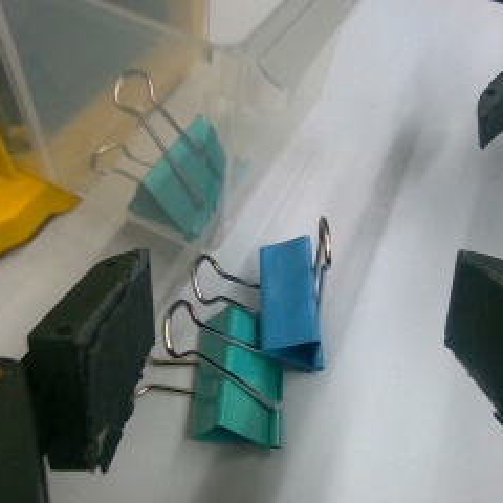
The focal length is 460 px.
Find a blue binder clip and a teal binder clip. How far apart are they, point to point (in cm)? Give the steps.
Blue binder clip: pixel (290, 286), depth: about 15.9 cm
Teal binder clip: pixel (237, 378), depth: about 14.4 cm
Difference in the image plane: about 3.3 cm
Depth difference = 15.9 - 14.4 = 1.5 cm
Straight-line distance = sqrt(difference in the image plane^2 + depth difference^2) = sqrt(3.3^2 + 1.5^2) = 3.6 cm
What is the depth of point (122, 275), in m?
0.086
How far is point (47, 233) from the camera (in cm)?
19.1
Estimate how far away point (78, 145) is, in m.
0.147
